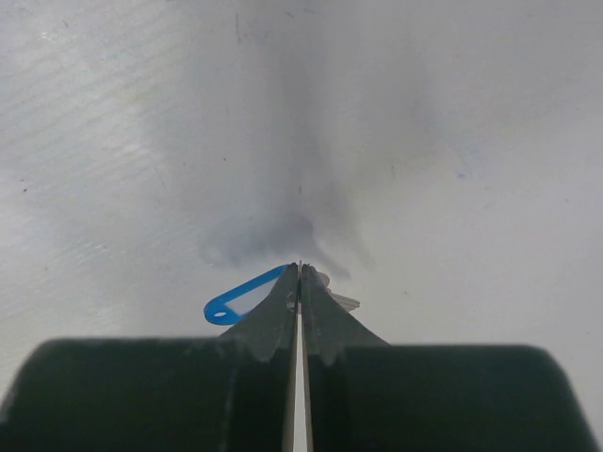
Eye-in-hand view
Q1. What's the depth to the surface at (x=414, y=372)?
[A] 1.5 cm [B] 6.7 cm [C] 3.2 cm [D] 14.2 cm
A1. C

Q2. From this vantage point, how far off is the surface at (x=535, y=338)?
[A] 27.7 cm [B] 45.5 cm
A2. A

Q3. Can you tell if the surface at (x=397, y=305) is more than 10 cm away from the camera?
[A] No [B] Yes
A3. B

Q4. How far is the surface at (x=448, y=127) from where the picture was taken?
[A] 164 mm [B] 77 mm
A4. A

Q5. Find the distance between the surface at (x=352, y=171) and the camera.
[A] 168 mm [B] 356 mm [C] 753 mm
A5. A

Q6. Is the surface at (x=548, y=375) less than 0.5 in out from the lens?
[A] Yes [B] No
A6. B

